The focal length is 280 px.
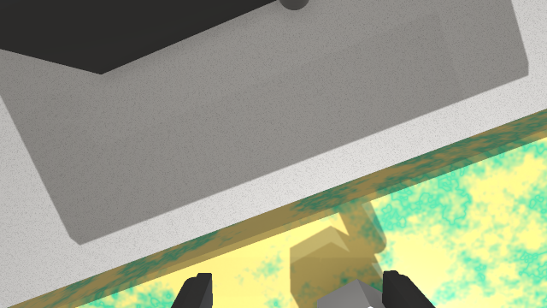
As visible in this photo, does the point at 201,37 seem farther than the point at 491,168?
Yes

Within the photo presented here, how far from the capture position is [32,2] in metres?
0.426

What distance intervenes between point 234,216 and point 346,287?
74.4 centimetres

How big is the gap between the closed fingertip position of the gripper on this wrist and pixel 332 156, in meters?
0.716

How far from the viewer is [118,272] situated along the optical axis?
134 millimetres

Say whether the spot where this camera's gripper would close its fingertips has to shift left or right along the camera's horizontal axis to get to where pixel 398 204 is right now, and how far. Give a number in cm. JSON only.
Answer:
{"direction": "right", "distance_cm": 4.0}

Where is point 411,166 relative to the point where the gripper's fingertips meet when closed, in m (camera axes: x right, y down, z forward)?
(0.052, -0.043, 0.021)

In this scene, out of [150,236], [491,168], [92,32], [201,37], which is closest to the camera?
[491,168]

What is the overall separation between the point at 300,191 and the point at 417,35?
1.760 feet

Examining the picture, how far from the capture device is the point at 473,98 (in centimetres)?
76.8

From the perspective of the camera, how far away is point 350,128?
30.98 inches

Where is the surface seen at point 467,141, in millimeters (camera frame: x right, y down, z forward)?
(89, -6, 126)

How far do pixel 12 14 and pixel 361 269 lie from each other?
1.997ft

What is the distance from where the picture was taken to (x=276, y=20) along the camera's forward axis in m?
0.757

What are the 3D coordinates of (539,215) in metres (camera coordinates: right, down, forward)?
(0.103, 0.024, 0.107)

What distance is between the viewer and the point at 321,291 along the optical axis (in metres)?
0.113

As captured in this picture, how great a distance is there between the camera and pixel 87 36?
0.572 meters

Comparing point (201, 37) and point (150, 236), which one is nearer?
point (201, 37)

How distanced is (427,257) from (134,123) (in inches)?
33.19

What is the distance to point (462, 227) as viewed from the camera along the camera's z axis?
0.108 m

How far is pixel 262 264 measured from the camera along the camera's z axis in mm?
112

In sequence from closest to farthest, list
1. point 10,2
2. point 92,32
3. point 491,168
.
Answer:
point 491,168 → point 10,2 → point 92,32

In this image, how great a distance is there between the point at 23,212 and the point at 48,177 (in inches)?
5.53

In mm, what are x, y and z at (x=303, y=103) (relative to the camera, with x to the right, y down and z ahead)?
(86, -144, 782)

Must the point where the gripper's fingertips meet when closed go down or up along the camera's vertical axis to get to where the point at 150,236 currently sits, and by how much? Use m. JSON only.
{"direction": "down", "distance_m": 0.202}

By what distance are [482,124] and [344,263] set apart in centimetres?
87.7

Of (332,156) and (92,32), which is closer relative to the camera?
(92,32)
